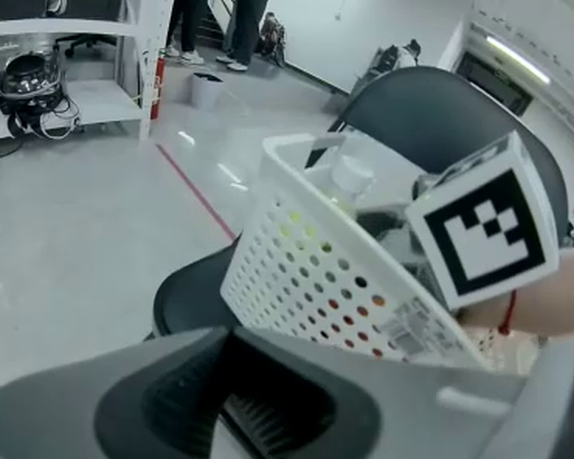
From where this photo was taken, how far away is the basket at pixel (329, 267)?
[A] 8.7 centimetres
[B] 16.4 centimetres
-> [B] 16.4 centimetres
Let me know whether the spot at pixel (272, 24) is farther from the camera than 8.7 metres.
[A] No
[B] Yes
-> [A] No
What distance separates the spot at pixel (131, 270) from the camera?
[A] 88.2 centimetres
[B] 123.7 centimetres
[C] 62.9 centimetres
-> [C] 62.9 centimetres
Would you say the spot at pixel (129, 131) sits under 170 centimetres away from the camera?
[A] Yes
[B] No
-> [A] Yes
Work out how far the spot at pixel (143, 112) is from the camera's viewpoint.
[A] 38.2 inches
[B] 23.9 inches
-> [A] 38.2 inches
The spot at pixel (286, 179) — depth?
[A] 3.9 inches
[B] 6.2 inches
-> [B] 6.2 inches
